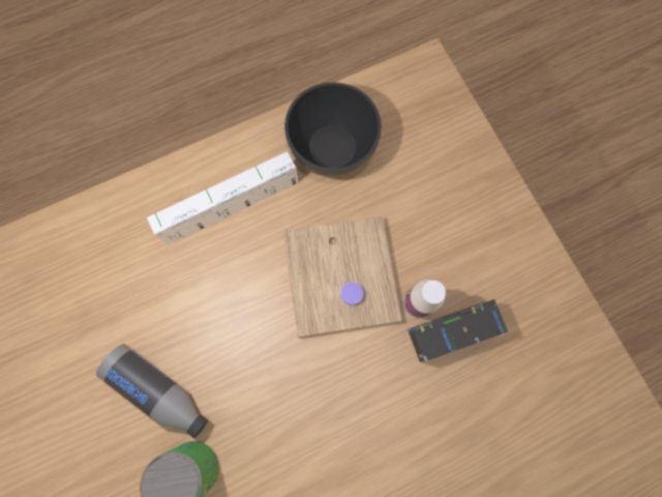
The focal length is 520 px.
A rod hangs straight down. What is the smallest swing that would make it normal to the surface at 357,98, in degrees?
83°.
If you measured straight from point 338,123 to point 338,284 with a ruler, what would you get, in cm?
26.5 centimeters.
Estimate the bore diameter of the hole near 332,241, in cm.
1.2 centimeters.
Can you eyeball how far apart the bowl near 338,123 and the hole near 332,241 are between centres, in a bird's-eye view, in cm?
16.0 centimeters.
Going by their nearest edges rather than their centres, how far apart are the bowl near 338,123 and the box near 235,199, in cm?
0.5 centimeters.
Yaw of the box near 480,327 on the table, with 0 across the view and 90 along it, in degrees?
19°.
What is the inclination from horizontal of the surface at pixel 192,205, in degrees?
0°.
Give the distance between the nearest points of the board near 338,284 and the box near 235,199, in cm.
6.5 centimeters.
